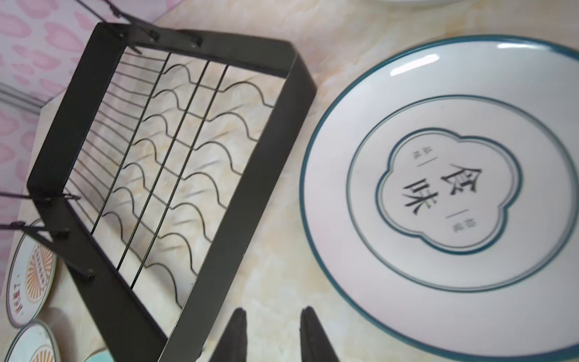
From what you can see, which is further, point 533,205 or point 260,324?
point 260,324

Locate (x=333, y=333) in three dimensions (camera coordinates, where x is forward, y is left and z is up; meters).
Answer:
(0.199, -0.035, -0.116)

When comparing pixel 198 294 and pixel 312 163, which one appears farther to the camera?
pixel 312 163

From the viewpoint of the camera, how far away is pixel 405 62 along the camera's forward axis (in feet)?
0.657

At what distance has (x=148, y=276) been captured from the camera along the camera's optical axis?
0.300 meters

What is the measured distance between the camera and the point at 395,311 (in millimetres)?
174

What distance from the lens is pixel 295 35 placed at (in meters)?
0.282

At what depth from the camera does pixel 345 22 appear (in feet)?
0.848

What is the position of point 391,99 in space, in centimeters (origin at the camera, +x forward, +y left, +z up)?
(20.9, -8.3, 6.3)

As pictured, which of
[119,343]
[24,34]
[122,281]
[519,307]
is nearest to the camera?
[519,307]

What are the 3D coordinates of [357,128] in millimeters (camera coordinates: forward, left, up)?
(216, -58, 42)

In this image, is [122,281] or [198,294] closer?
[198,294]

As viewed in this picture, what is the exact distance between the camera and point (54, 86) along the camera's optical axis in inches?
23.21

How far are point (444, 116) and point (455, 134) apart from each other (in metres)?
0.016

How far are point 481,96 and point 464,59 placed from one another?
28 mm

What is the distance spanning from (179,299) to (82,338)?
0.676 ft

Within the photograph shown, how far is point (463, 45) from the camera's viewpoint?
185 mm

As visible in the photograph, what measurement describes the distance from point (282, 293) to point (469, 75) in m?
0.219

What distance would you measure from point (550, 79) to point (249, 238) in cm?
24.0

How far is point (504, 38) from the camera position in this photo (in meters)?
0.174

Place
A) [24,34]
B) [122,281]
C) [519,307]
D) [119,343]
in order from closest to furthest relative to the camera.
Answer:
[519,307] → [119,343] → [122,281] → [24,34]

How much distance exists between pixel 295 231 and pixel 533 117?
18.3 cm

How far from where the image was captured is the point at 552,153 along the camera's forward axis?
163 mm
